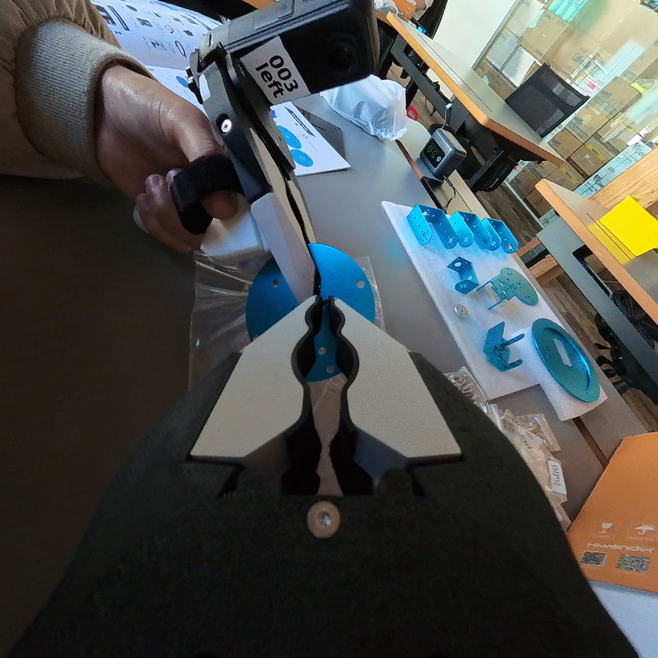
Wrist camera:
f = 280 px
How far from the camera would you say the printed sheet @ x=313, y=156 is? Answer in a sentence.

In this image, the depth of the printed sheet @ x=313, y=156 is roughly 0.404 meters.

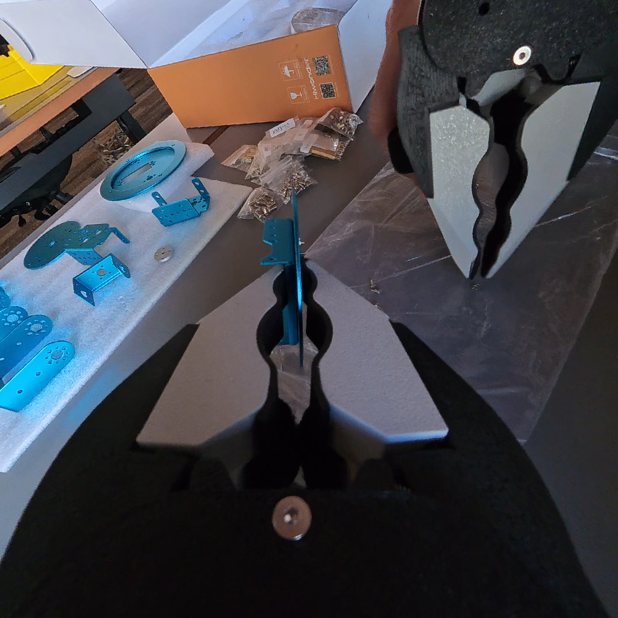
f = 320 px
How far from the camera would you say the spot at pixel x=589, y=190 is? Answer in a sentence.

In this image, the depth of the spot at pixel x=589, y=190 is roughly 0.219 meters.

